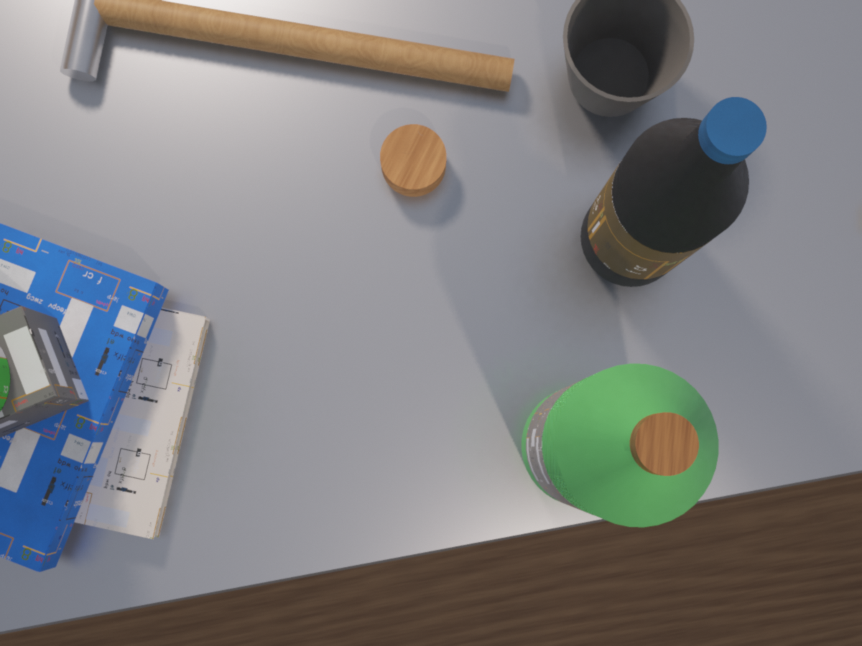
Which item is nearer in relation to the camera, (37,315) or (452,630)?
(37,315)

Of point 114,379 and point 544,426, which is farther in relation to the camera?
point 114,379

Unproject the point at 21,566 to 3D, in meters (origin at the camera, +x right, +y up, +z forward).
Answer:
(-0.299, -0.178, 0.845)

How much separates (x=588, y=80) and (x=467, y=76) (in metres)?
0.10

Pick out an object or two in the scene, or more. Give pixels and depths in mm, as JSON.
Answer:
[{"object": "cup", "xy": [625, 52], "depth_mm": 884}, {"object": "cylinder", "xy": [413, 160], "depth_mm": 853}]

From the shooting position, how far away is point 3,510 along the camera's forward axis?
2.614ft

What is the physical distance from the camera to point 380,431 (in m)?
0.86

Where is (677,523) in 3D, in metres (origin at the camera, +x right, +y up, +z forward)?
(0.322, -0.263, 1.517)

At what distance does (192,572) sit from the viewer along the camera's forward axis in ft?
2.77

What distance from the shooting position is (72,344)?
80.9cm

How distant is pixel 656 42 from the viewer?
0.86m

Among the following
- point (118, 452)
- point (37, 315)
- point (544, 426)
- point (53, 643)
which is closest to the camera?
point (544, 426)

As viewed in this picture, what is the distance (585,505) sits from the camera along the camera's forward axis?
62.0 cm

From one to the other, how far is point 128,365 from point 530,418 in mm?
288

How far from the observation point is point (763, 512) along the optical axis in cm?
151.9

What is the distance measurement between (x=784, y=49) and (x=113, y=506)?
0.61 meters

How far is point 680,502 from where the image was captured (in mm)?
606

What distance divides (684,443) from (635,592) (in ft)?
3.33
